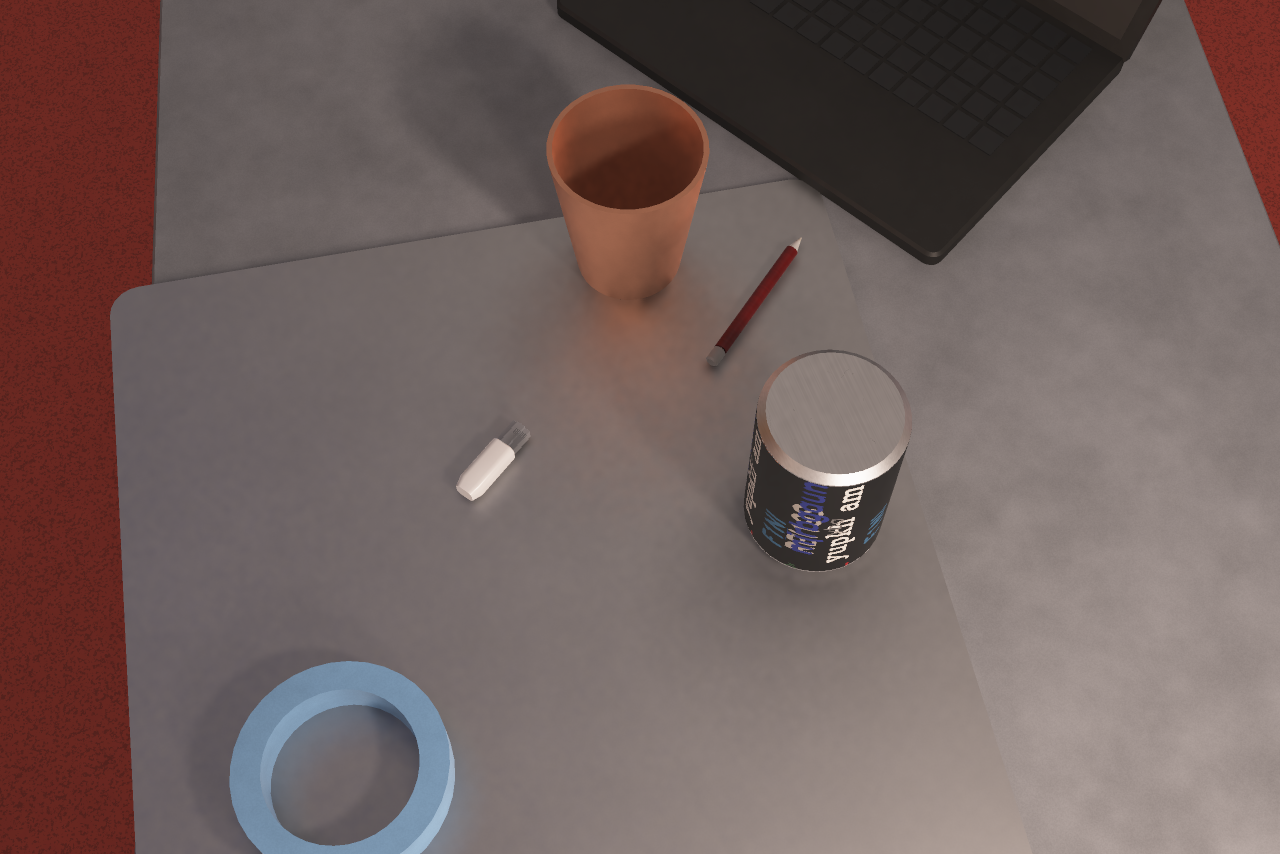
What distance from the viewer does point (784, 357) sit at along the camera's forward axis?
873 millimetres

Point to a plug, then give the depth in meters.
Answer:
(492,461), 0.828 meters

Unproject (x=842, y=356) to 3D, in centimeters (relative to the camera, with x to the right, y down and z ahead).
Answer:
(9.8, -3.4, 74.5)

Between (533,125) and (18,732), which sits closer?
(533,125)

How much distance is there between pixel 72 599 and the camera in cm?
164.4

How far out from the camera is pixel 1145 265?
0.91m

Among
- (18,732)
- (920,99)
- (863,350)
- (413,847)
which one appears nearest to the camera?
(413,847)

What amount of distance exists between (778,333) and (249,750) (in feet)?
1.20

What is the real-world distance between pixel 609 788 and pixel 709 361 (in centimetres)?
24.7

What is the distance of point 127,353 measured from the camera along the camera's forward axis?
874mm

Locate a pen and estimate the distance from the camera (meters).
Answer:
(753, 304), 0.881 meters

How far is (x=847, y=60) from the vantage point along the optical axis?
0.96m

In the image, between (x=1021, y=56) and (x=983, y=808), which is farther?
(x=1021, y=56)

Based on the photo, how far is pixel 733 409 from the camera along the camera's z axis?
85.7cm

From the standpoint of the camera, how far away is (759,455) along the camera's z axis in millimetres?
742

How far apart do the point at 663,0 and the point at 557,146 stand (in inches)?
8.23

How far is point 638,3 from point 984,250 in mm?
274

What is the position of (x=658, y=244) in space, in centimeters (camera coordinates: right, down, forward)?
(1.0, -9.9, 83.5)

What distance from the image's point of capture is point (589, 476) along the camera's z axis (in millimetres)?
837
